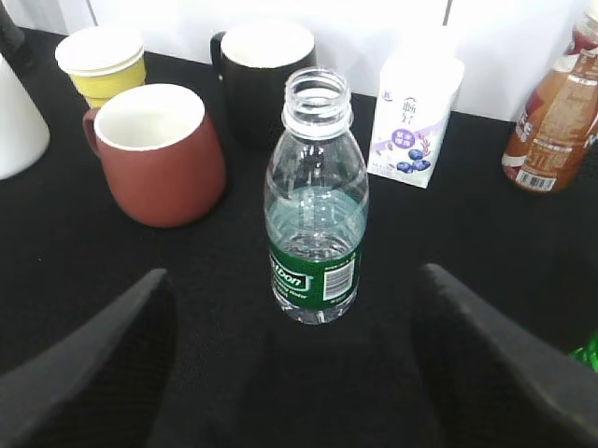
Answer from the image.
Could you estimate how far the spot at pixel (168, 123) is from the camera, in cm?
approx. 35 centimetres
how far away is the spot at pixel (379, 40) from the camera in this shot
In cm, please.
approx. 44 centimetres
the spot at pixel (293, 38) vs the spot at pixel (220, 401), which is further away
the spot at pixel (293, 38)
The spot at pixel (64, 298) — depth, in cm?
approx. 32 centimetres
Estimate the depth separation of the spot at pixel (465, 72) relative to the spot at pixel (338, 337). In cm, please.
approx. 14 centimetres
